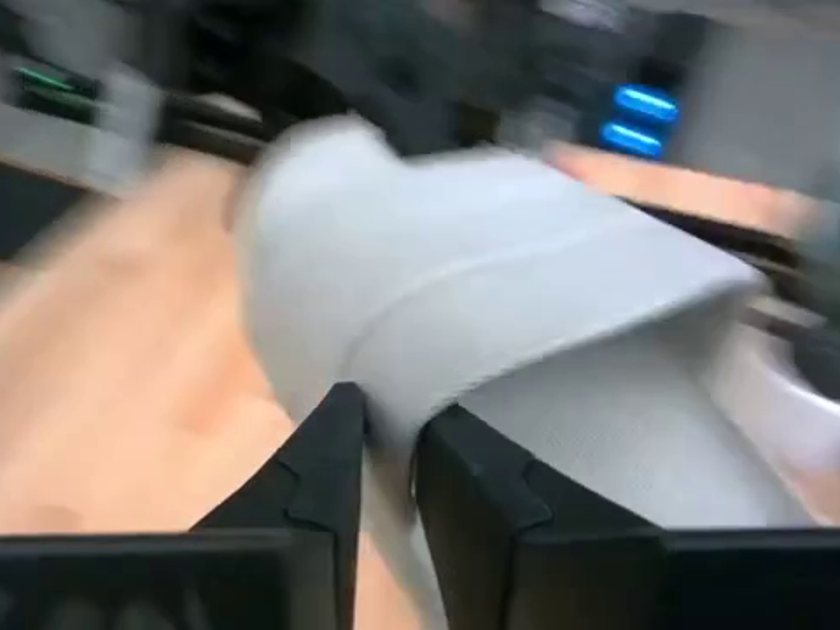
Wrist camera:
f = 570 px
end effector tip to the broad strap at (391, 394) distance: 1 cm
